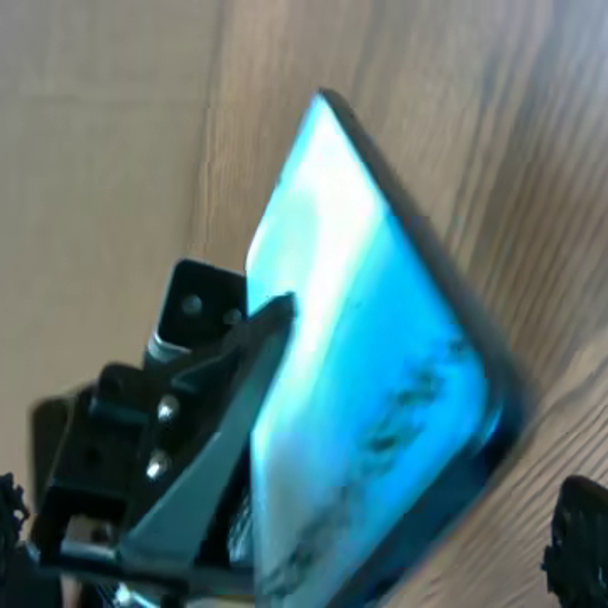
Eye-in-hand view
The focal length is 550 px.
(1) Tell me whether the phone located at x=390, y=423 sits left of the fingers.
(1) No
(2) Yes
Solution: (1)
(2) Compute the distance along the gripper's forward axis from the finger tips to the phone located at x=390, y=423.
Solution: 0.8 cm
